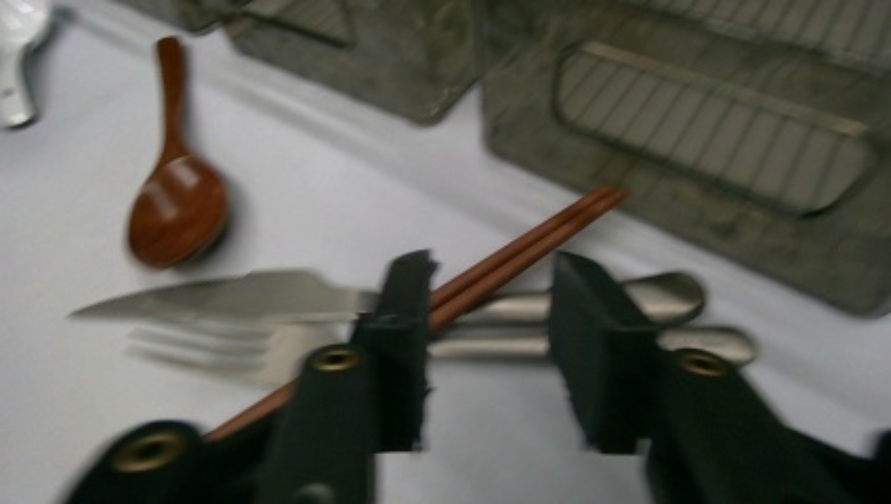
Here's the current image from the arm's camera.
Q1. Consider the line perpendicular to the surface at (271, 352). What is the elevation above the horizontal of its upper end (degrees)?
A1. ~85°

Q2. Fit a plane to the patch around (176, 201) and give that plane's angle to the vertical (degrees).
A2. ~81°

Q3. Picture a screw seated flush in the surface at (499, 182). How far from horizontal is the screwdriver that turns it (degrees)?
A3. ~90°

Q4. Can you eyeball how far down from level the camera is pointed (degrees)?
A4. ~57°

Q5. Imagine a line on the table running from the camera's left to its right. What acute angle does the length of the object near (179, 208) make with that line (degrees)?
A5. ~73°

